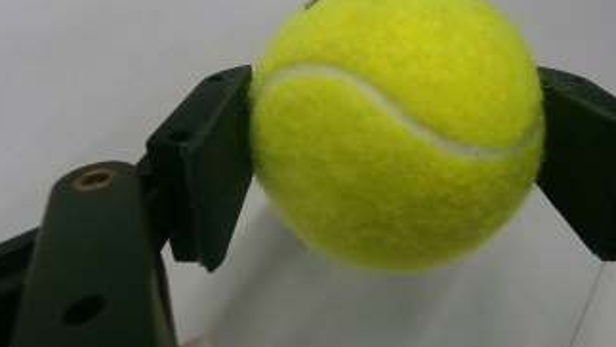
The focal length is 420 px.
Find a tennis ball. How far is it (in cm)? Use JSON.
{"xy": [395, 134], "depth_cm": 7.7}
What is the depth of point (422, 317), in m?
0.14
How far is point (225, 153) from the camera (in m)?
0.09
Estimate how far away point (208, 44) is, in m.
0.16
